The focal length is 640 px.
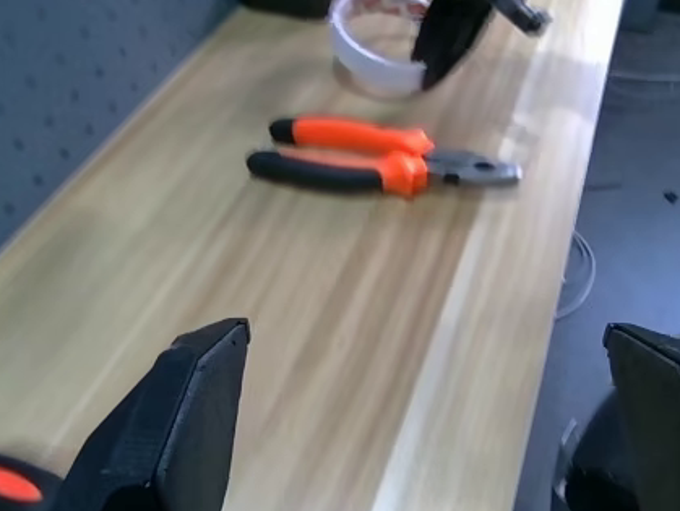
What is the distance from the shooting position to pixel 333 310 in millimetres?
317

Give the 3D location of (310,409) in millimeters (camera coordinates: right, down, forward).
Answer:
(-13, 68, 280)

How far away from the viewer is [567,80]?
44.8 cm

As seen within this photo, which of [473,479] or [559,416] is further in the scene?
[559,416]

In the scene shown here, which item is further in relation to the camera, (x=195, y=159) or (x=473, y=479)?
(x=195, y=159)

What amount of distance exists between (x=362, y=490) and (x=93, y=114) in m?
0.28

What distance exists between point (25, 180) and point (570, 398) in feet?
2.62

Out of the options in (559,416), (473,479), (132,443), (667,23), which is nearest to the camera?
(132,443)

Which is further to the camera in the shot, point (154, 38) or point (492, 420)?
point (154, 38)

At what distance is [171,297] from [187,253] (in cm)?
3.0

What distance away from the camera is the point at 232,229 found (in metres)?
0.36

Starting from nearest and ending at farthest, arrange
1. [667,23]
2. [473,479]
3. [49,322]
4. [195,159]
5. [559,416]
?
[473,479] < [49,322] < [195,159] < [559,416] < [667,23]

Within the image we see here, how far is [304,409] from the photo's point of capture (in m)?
0.28

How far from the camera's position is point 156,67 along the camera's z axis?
1.480 feet

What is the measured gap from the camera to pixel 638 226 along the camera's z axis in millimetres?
1162

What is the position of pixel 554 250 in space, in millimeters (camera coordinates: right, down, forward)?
(114, -3, 336)

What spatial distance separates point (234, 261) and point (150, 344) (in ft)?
0.21

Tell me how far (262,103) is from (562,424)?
2.229 feet

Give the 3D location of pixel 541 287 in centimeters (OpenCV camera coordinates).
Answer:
(10.2, 1.6, 31.9)

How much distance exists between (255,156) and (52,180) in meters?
0.12

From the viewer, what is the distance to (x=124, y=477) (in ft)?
0.26

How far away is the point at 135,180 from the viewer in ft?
1.29

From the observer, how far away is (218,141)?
1.359ft
